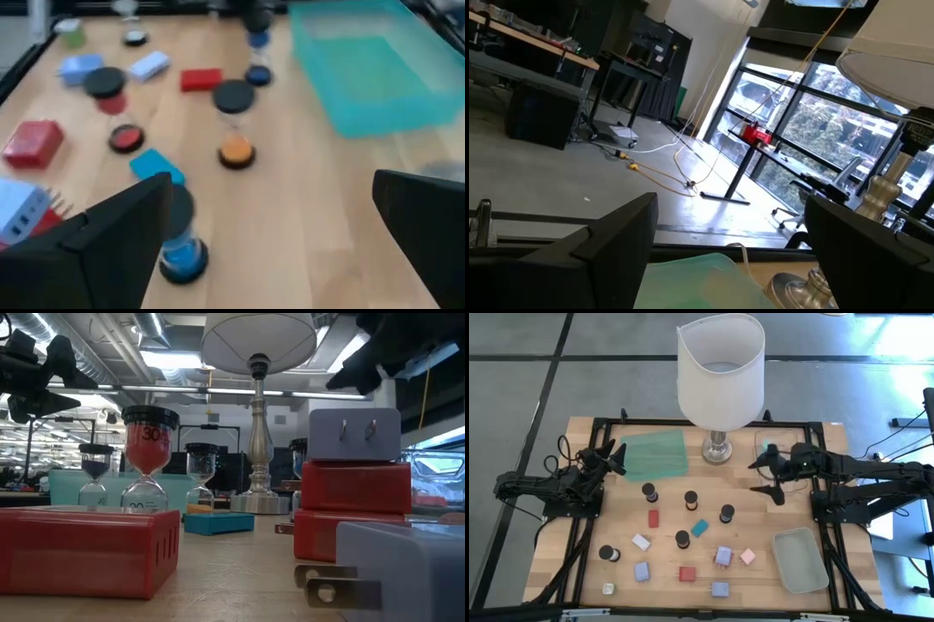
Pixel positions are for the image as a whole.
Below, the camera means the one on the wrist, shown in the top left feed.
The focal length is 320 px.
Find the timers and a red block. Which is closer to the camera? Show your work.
Timers: at (233, 124), depth ≈ 33.7 cm
Red block: at (32, 143), depth ≈ 37.5 cm
Depths: 33.7 < 37.5
Answer: timers
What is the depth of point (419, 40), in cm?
49.0
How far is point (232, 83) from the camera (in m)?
0.333
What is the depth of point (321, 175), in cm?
37.0
